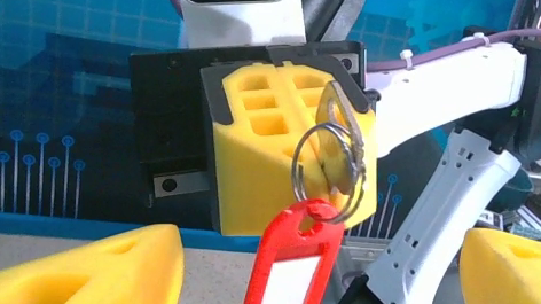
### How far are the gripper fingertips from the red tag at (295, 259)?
~14 mm.

